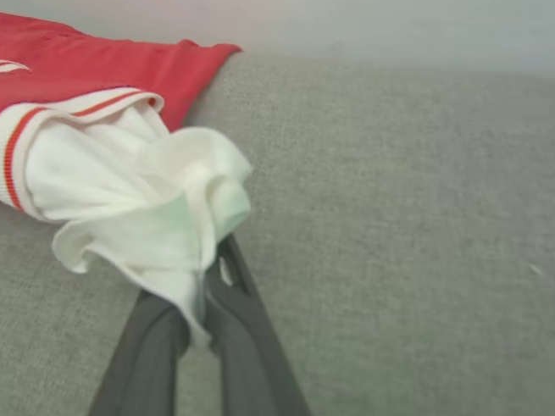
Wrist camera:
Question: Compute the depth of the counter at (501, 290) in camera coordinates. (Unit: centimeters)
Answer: 15.9cm.

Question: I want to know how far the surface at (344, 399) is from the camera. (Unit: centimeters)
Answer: 13.0cm.

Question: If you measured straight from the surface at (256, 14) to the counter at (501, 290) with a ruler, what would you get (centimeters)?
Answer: 32.4cm.

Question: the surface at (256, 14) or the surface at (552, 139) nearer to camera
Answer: The surface at (552, 139).

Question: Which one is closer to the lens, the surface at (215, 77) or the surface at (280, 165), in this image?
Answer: The surface at (280, 165).

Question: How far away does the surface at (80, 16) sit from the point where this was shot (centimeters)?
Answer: 39.5cm.

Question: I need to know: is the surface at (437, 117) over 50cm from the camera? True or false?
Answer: False.

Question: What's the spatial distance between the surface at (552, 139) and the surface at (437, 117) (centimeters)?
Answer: 5.1cm.

